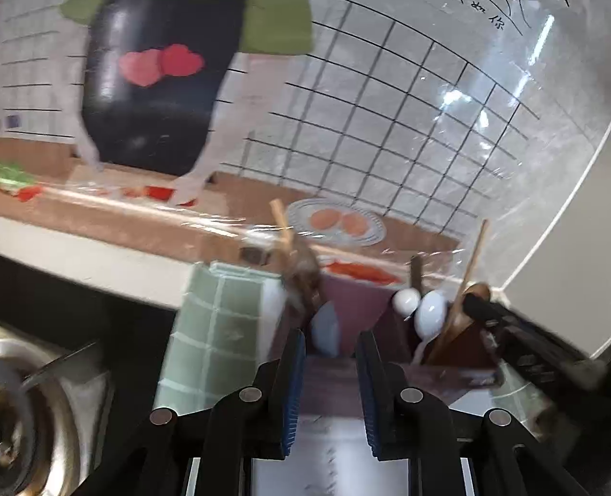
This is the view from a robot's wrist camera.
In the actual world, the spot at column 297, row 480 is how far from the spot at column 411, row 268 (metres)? about 0.207 metres
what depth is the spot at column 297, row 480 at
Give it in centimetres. about 18.5 centimetres
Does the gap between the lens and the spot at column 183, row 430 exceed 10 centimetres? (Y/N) N
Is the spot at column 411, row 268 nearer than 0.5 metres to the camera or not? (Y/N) Y
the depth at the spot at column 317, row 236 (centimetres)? about 33.7 centimetres
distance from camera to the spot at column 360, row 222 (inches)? about 12.9 inches
